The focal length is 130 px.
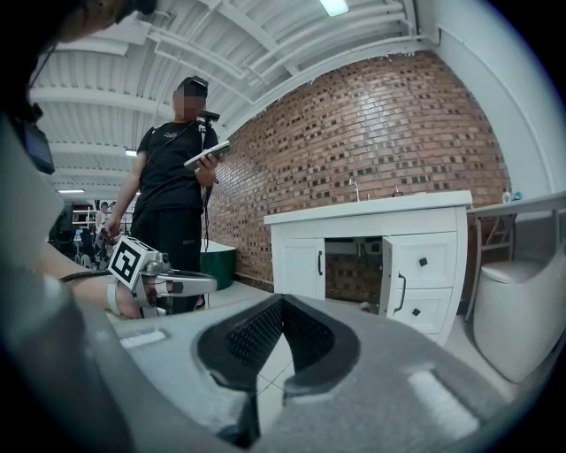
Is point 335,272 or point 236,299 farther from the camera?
point 236,299

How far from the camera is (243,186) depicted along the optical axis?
5.726ft

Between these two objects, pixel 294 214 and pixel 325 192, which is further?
pixel 325 192

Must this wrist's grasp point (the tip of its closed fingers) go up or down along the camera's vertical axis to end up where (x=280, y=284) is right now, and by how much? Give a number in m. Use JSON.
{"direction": "down", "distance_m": 0.309}

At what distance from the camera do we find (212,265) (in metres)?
1.50

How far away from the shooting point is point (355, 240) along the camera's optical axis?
0.75 m

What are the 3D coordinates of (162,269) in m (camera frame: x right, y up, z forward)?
(-0.233, -0.083, 0.196)

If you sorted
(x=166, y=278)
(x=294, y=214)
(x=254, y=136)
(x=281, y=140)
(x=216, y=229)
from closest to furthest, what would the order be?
(x=166, y=278), (x=294, y=214), (x=281, y=140), (x=254, y=136), (x=216, y=229)

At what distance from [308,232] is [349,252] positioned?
0.44 metres

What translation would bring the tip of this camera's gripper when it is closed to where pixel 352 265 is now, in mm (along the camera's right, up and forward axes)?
(538, -257, 850)

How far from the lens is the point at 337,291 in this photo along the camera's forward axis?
1.02 m

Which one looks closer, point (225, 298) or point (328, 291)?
point (328, 291)

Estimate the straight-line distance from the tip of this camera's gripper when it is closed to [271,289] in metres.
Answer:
1.47

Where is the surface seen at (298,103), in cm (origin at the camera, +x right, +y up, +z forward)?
(16.7, 145.7, 125.9)

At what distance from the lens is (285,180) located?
134.3cm

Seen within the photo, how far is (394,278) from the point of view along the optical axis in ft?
0.80

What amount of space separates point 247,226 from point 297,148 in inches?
43.27

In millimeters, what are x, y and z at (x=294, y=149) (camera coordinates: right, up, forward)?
(101, 810, 1287)

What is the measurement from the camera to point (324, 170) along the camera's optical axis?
110.6 centimetres

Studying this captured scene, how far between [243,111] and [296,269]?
270.9 centimetres

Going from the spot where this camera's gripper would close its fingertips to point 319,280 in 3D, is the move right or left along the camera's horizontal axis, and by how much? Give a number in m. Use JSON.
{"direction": "right", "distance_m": 0.187}

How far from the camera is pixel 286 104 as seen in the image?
1358 mm

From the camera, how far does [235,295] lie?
4.453 feet

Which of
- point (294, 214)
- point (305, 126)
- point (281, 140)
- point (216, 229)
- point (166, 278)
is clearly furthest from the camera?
point (216, 229)

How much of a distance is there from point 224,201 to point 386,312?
7.402 feet

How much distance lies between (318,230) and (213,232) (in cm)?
214.5

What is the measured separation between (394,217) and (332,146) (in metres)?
0.91
